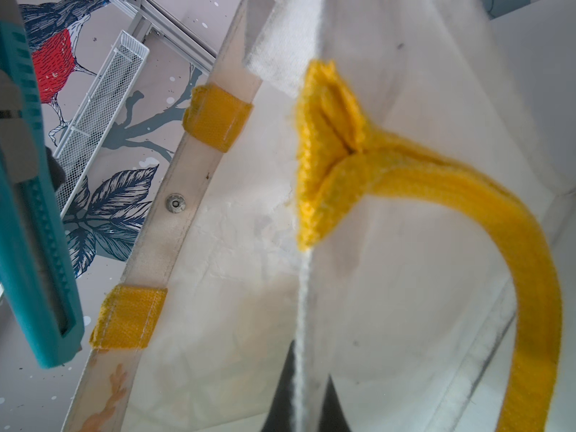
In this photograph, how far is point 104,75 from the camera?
1.874ft

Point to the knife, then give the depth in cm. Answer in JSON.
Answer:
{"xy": [30, 224], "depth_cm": 11.2}

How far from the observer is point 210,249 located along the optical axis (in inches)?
8.22

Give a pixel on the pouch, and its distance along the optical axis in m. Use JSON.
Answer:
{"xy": [237, 242], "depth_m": 0.220}

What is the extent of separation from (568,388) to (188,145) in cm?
29.2

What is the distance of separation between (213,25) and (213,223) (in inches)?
23.26

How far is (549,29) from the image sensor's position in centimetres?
23.0

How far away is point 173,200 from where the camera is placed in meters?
0.177

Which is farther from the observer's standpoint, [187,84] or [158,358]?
[187,84]

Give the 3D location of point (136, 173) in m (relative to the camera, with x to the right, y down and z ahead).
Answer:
(-0.392, -0.104, 0.655)

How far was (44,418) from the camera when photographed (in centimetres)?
61.8

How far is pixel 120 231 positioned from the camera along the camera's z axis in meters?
0.651

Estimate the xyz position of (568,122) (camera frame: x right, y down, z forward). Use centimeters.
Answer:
(24.2, -7.5, 19.3)

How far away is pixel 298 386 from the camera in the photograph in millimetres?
69

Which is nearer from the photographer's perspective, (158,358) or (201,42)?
(158,358)

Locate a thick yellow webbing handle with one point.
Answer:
[479,194]

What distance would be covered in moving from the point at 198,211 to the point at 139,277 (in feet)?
0.187

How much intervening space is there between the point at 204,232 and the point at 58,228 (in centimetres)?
9.2

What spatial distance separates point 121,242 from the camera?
65.4cm

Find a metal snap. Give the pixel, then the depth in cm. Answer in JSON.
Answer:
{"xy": [174, 203], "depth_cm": 17.8}

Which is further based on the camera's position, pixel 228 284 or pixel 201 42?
pixel 201 42
